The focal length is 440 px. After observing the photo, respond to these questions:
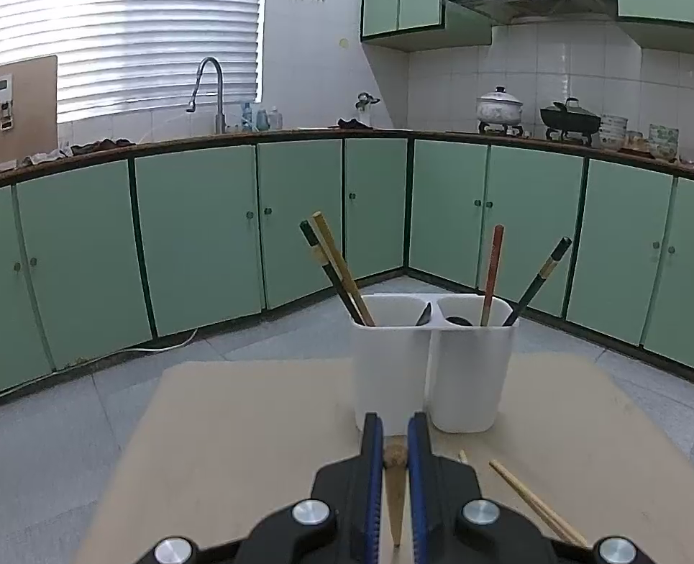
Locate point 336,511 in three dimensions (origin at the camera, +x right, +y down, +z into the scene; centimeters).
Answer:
(-0.3, 4.6, 8.0)

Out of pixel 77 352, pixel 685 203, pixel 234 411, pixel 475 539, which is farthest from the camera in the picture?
pixel 77 352

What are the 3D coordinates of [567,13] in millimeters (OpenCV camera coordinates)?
(1055, -1396, 1728)

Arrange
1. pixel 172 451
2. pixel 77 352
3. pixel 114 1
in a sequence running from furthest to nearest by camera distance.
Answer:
pixel 114 1, pixel 77 352, pixel 172 451

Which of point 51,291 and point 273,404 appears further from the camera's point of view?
point 51,291

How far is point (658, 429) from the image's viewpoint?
0.380 m

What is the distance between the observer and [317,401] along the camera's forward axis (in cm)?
47.1

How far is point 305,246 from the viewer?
6.333ft

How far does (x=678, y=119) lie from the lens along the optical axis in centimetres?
152.0

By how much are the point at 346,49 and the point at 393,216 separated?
1115mm

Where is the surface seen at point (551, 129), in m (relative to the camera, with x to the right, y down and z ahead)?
(0.917, -0.720, 1.792)

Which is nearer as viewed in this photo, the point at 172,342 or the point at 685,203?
the point at 685,203

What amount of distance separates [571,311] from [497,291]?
382 millimetres

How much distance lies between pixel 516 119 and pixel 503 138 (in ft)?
1.019

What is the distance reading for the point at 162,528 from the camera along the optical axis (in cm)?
29.7

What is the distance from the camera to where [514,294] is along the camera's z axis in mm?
1902

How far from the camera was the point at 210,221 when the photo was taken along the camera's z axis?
1617 millimetres

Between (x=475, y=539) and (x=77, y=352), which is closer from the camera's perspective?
(x=475, y=539)

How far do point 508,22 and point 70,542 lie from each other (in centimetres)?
292.0

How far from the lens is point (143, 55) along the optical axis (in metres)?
1.732

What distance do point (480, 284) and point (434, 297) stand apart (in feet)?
5.617

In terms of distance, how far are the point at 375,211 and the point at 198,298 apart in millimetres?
968

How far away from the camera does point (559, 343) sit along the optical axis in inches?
64.18
